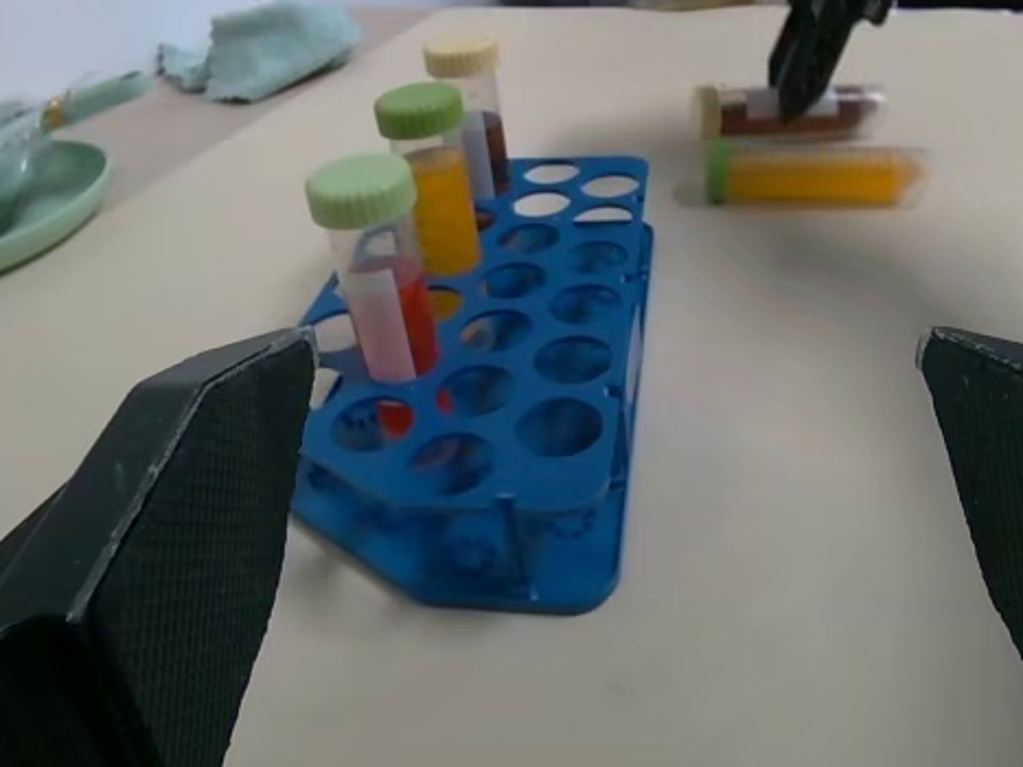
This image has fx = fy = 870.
[request] Jaw opening for the green cap at (360, 191)?
(A) 57 mm
(B) 33 mm
[reply] B
[request] Depth comparison between the pale yellow cap at (458, 55) and the green cap at (360, 191): which is farther?
(A) the green cap
(B) the pale yellow cap
[reply] B
[request] How far does the green cap at (360, 191) sit from the pale yellow cap at (458, 55)?
(A) 142 mm
(B) 101 mm
[reply] A
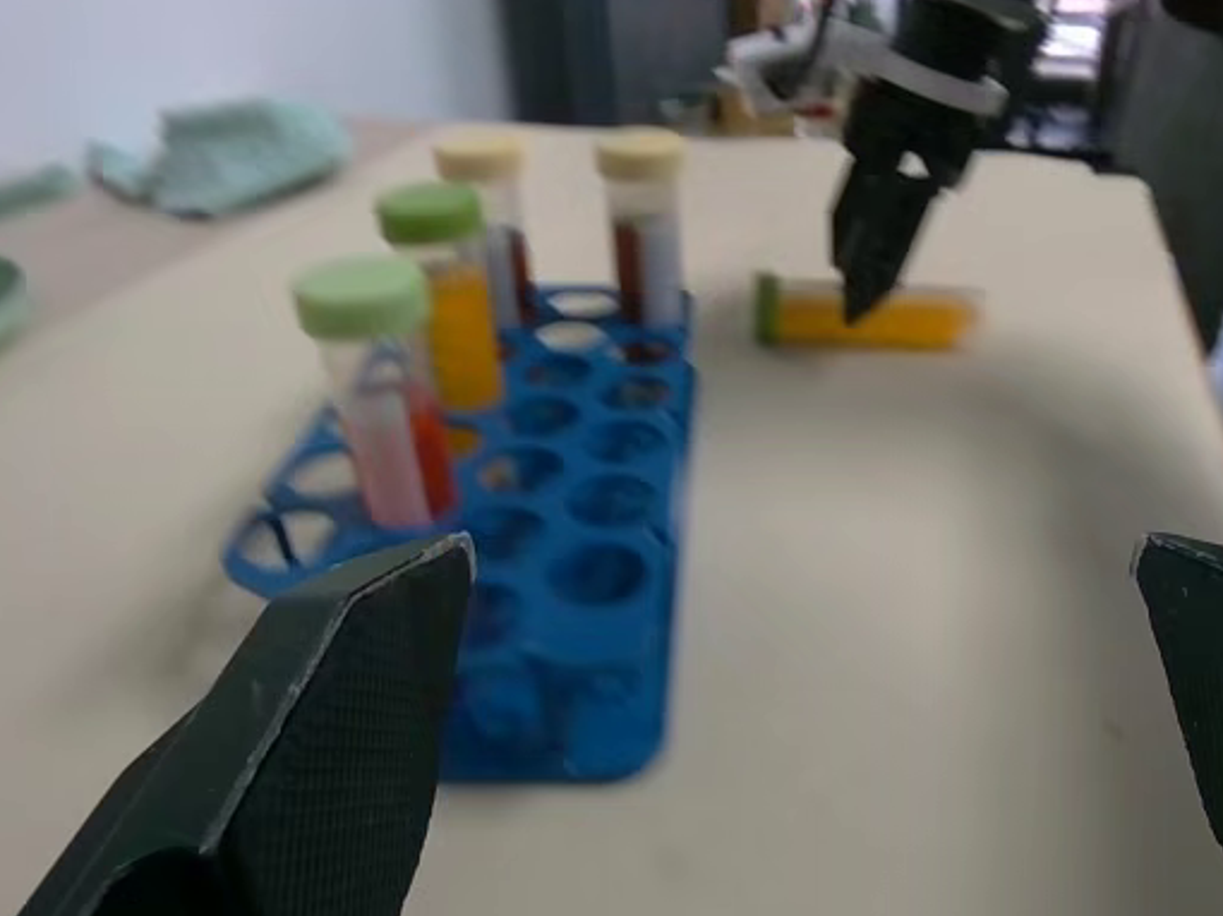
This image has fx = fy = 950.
[request] Depth comparison between the green cap at (351, 296) and the pale yellow cap at (629, 157): which is farther?
(A) the green cap
(B) the pale yellow cap
[reply] B
[request] How far does the green cap at (351, 296) sit from the pale yellow cap at (629, 157)?
(A) 107 mm
(B) 152 mm
[reply] B
